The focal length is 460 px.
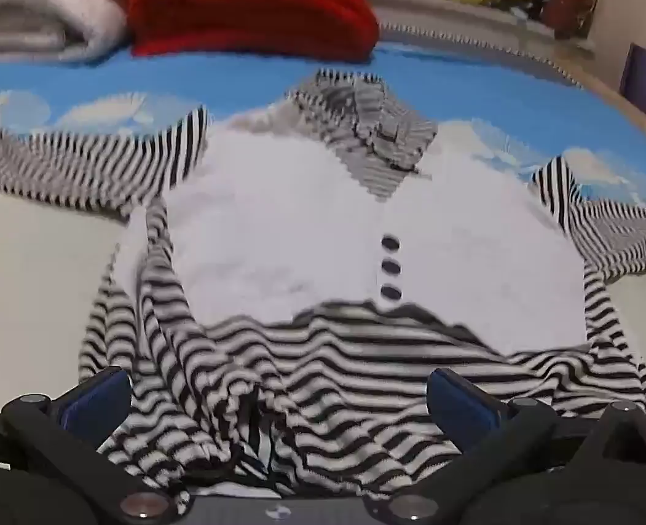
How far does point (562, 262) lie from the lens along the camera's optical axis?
49.7 cm

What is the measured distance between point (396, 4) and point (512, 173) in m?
0.986

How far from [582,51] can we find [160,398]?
1886mm

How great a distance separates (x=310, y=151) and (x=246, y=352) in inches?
13.70

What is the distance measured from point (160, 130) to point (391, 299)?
0.451m

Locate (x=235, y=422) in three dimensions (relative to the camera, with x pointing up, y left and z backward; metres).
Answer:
(-0.103, 0.055, -0.277)

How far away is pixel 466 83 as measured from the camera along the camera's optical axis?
3.429ft

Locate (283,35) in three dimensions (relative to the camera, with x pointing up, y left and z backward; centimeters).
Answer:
(52.4, 8.2, -96.3)

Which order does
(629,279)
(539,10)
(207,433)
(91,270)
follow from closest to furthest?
(207,433) < (91,270) < (629,279) < (539,10)

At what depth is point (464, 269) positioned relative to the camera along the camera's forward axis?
46.6cm

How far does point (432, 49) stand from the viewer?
1.231 meters

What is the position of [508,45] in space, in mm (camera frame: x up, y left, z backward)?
(800, -709, -1472)

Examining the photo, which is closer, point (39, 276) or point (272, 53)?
point (39, 276)

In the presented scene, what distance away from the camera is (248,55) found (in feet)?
3.241

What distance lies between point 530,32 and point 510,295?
147.2 cm

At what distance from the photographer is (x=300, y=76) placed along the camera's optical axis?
90.9cm

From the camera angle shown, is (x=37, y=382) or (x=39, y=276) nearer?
(x=37, y=382)

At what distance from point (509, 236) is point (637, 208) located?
35.7 cm

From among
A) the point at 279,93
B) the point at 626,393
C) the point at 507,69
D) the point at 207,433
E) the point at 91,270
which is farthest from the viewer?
the point at 507,69

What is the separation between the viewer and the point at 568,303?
17.56 inches

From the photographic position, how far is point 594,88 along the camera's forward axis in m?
1.298

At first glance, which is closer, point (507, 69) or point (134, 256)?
point (134, 256)

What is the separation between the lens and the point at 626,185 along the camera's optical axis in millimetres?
740
